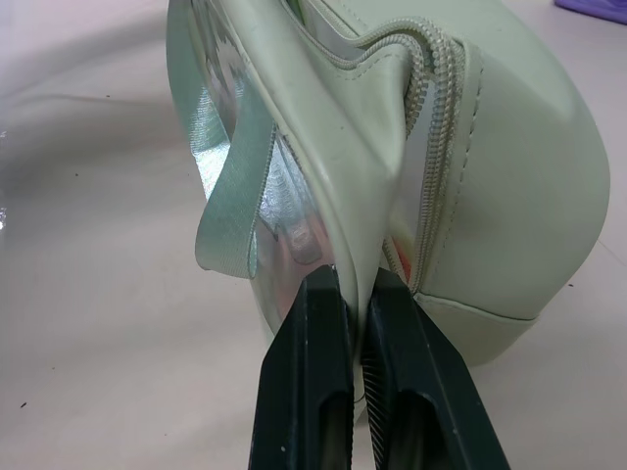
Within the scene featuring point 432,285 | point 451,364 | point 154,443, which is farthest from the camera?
point 154,443

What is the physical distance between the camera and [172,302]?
8.53 inches

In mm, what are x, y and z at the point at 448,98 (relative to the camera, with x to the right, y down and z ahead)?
(27, -27, 75)

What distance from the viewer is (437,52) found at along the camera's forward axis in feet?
0.244

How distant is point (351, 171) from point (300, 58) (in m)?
0.029

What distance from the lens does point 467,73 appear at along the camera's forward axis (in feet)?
0.242

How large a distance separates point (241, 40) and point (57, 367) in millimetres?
200

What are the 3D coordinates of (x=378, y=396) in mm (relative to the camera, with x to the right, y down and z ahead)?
(12, 28, 66)

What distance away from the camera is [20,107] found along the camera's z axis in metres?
0.345

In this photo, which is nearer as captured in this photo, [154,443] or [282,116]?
[282,116]

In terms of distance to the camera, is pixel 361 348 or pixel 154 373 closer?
pixel 361 348

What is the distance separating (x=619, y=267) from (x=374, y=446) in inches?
7.78

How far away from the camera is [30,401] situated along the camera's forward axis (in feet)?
0.632

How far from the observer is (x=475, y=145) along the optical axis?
80 millimetres

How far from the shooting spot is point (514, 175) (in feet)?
0.280

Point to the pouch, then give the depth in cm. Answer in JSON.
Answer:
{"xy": [509, 176], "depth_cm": 8.5}

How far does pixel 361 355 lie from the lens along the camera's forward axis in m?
0.075
